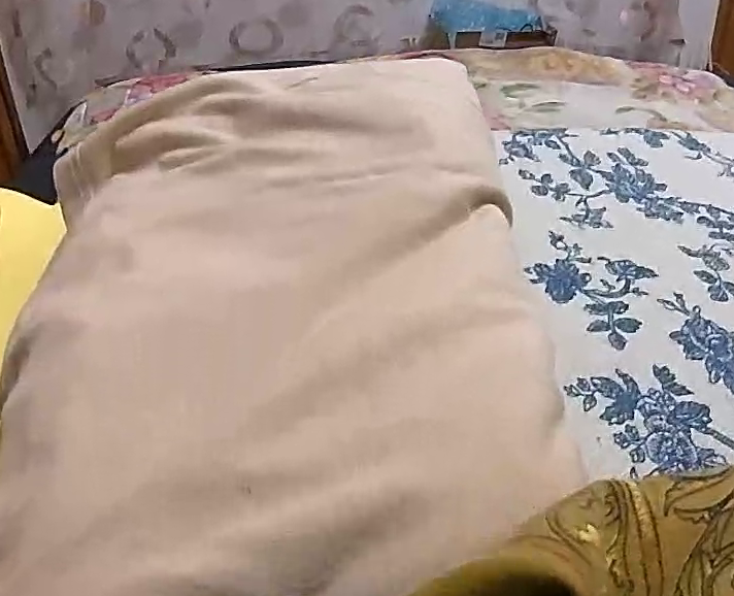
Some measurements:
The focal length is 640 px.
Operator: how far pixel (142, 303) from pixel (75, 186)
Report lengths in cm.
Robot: 12.7 centimeters.
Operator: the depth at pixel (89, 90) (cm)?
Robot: 186.1 centimeters.
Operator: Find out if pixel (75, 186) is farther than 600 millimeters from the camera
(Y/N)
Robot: N.
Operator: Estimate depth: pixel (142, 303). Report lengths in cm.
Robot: 17.2 centimeters.
